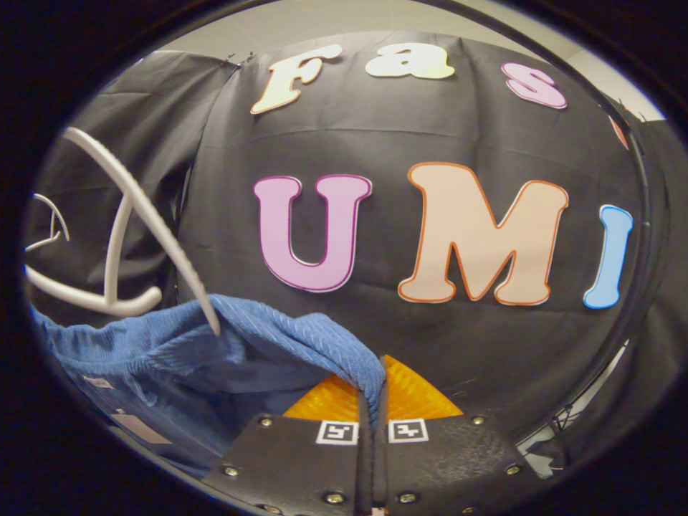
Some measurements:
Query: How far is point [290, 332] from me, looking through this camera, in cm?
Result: About 10.9 cm
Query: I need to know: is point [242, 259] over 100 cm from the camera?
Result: No
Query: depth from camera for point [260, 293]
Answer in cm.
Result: About 55.0 cm
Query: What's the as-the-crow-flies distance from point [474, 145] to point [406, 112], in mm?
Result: About 166 mm
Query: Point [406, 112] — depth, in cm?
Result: About 38.7 cm
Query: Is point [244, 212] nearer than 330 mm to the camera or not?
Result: No
